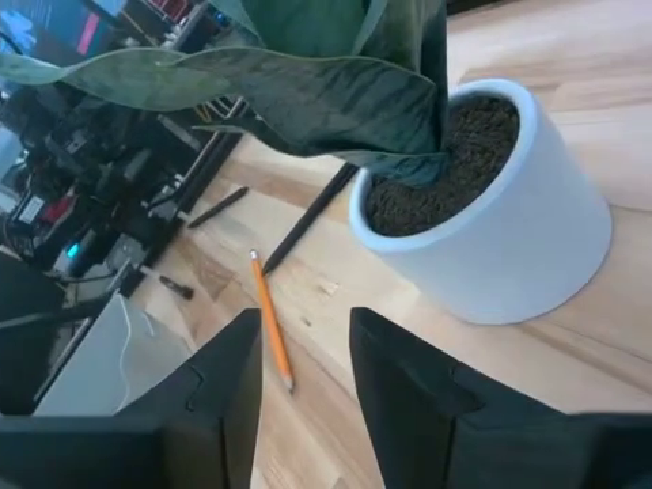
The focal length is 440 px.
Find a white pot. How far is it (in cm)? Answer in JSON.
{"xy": [508, 258], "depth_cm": 18.1}
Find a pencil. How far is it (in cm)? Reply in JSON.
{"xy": [272, 330], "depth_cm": 35.4}
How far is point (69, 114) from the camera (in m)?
0.559
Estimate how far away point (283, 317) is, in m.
0.365
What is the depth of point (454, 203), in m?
0.183
